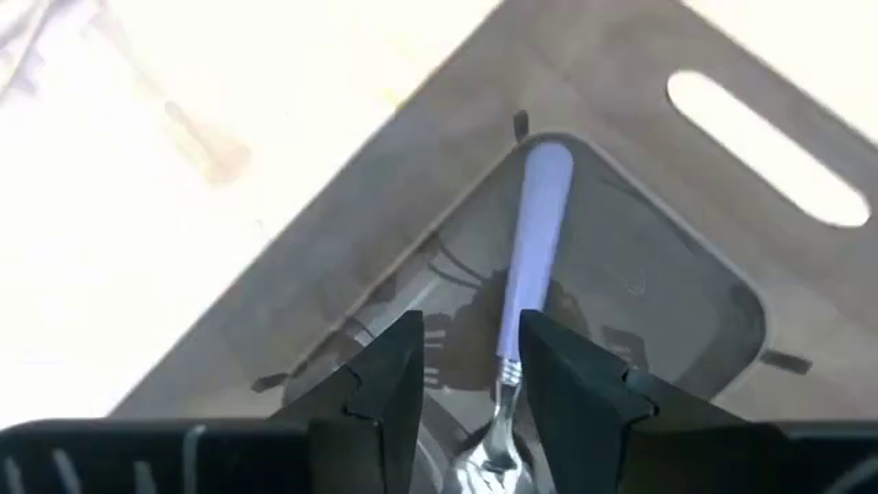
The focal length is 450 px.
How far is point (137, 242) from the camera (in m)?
0.22
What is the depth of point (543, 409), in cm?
9.1
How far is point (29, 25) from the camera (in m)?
0.25
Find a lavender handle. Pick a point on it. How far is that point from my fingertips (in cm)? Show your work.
Where the fingertips would meet: pixel (478, 325), depth: about 10.9 cm
Lavender handle: pixel (550, 159), depth: about 17.7 cm
Forward = object depth - fingertip depth = 17.7 - 10.9 = 6.8 cm
Right of the fingertips: about 3.5 cm
Down from the fingertips: about -5.4 cm
Total distance = sqrt(forward^2 + right^2 + down^2) = sqrt(6.8^2 + 3.5^2 + (-5.4)^2) = 9.4 cm
